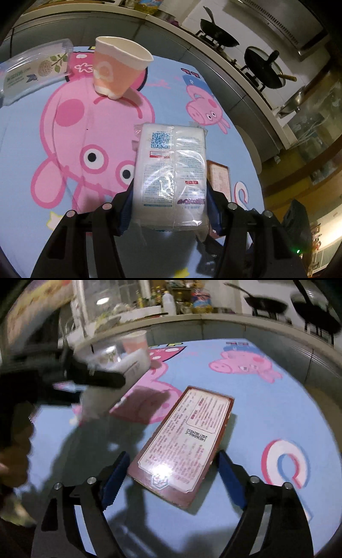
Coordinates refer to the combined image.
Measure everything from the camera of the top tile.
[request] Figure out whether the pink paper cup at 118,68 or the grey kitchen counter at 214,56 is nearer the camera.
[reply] The pink paper cup is nearer.
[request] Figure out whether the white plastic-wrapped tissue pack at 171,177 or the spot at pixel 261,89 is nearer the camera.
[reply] The white plastic-wrapped tissue pack at 171,177 is nearer.
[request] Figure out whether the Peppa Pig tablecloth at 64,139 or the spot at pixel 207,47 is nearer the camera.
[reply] The Peppa Pig tablecloth at 64,139 is nearer.
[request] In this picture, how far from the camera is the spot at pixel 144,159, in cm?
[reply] Estimated at 11.5 centimetres.
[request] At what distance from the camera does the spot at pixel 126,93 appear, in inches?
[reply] The camera is 8.1 inches from the spot at pixel 126,93.
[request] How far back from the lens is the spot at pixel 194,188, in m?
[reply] Approximately 0.104 metres.
